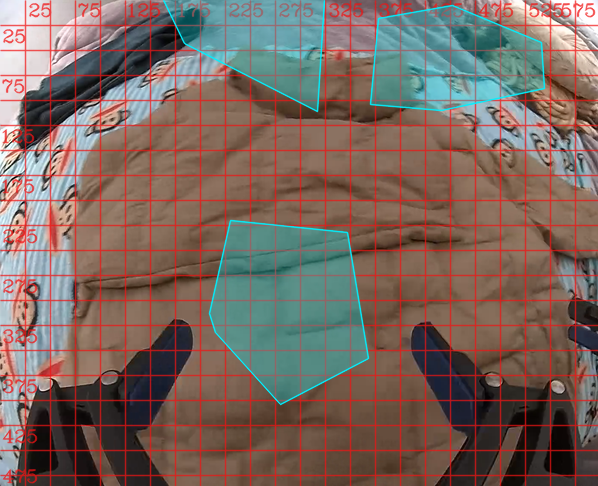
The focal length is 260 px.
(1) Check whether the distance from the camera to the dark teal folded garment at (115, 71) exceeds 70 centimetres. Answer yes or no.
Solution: No.
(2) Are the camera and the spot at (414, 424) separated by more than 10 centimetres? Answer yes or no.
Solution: Yes.
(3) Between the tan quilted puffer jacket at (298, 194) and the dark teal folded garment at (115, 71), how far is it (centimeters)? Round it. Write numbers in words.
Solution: Forty-six centimetres.
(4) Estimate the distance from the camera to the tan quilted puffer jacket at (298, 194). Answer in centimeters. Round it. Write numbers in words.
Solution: Twenty centimetres.
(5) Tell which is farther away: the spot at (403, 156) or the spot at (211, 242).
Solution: The spot at (403, 156).
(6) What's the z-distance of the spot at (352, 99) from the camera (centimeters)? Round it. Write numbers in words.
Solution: Twenty-six centimetres.
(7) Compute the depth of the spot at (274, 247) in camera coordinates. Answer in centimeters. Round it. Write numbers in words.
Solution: Nineteen centimetres.
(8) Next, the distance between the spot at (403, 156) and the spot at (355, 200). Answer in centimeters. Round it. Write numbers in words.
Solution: Eight centimetres.
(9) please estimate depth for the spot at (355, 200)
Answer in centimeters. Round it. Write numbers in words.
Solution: Twenty-one centimetres.
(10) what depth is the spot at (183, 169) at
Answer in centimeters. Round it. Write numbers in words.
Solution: Twenty centimetres.
